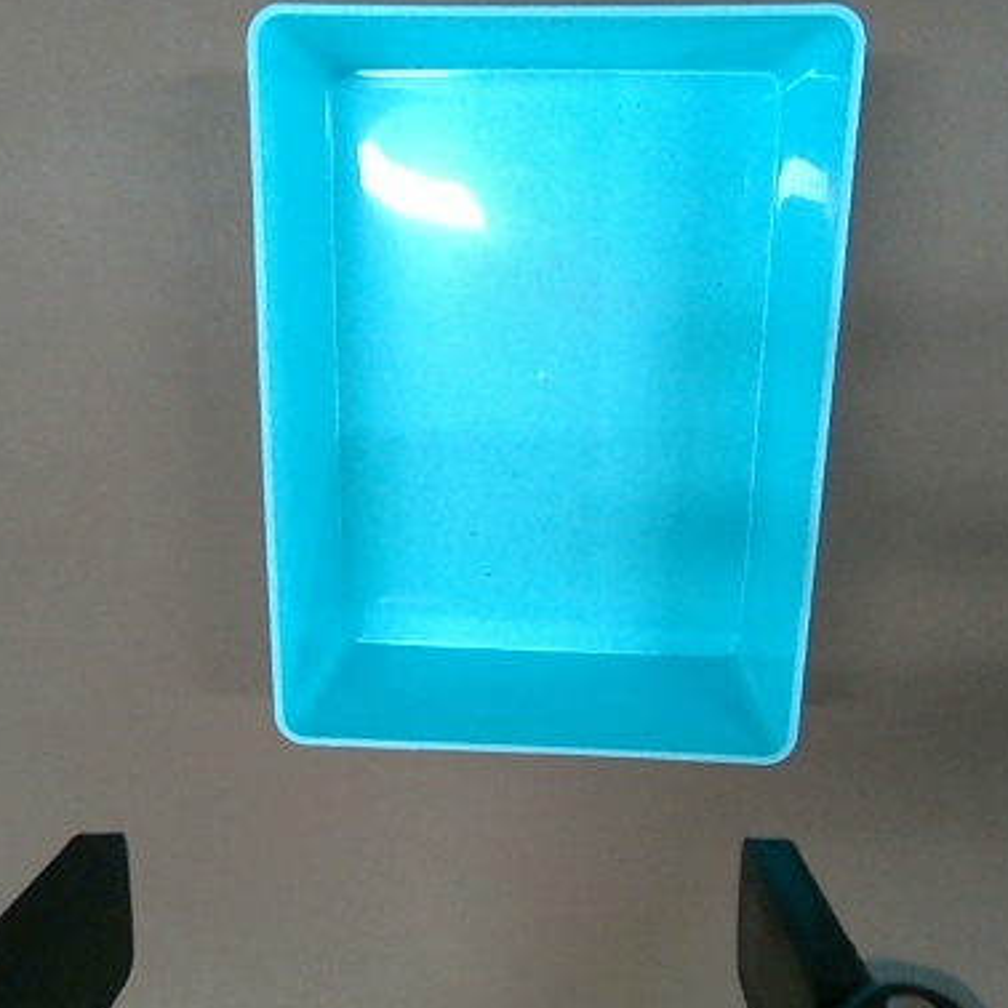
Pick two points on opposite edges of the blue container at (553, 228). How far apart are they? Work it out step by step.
True span ~ 24.3 cm
Opposite edges: (262, 384), (830, 384)
Span in the image = 830 - 262 = 568 px
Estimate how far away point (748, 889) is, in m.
0.14
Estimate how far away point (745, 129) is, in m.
0.50
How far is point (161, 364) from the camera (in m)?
0.54
